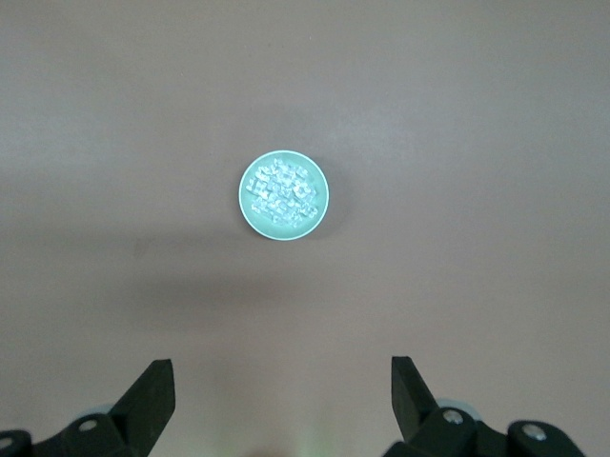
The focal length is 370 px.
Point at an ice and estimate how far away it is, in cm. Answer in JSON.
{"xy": [280, 194], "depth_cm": 57.8}
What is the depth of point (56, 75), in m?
0.570
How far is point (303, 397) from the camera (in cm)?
65.9
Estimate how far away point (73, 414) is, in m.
0.657
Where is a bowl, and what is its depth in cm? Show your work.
Pixel: (251, 218)
Edges: (238, 195), (329, 195)
Span in pixels = 329 - 238 = 91 px
Physical span ~ 13.6 cm
Depth = focal length * physical span / span in pixels = 370 * 13.6 / 91 = 55.3 cm
